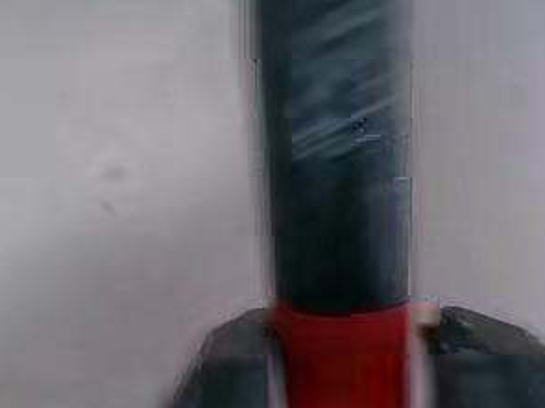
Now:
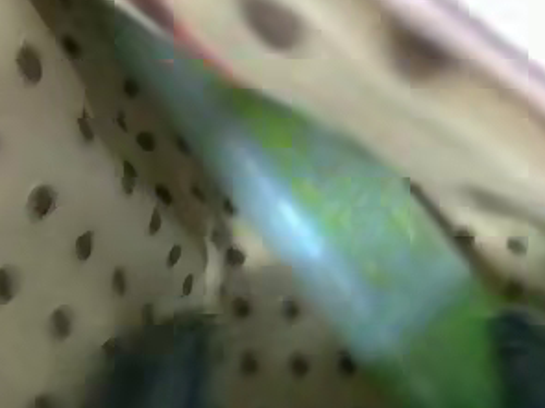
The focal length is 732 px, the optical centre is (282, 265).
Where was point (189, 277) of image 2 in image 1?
out of view
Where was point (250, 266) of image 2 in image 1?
out of view
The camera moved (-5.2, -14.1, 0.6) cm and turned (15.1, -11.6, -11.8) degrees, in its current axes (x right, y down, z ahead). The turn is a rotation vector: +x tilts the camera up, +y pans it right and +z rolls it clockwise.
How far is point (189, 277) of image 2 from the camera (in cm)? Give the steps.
Match in image 1: out of view, so can't triangulate
Estimated depth ≈ 11.3 cm
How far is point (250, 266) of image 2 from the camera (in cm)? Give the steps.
Match in image 1: out of view, so can't triangulate
Estimated depth ≈ 12.0 cm
